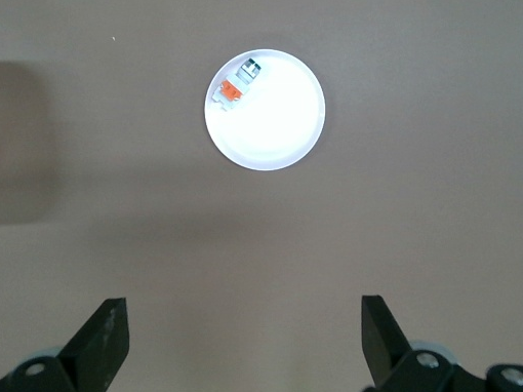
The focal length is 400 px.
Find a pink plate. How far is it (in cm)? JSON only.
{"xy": [284, 127], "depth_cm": 62.7}
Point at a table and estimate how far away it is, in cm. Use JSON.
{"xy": [245, 314], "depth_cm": 66.8}
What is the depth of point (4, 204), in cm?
63.7
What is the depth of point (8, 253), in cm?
64.8
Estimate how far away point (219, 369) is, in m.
0.68
